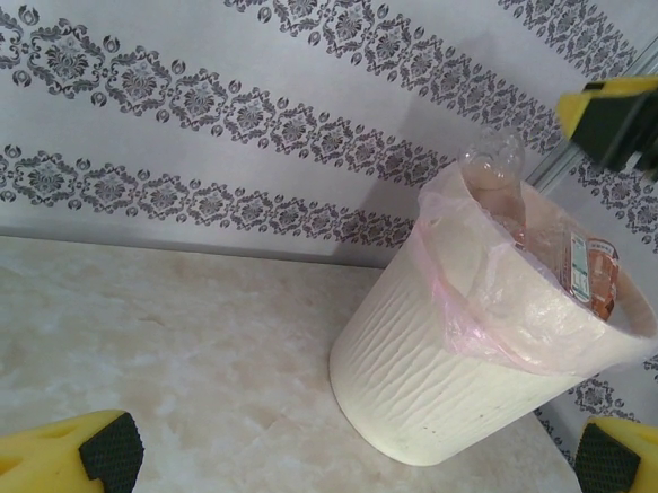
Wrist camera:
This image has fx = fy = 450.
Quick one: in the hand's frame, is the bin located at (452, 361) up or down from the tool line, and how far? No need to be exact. Down: 19 cm.
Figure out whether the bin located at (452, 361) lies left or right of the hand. Right.
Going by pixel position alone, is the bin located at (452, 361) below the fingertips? No.
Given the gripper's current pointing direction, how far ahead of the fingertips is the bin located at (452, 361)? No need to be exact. 28 cm.
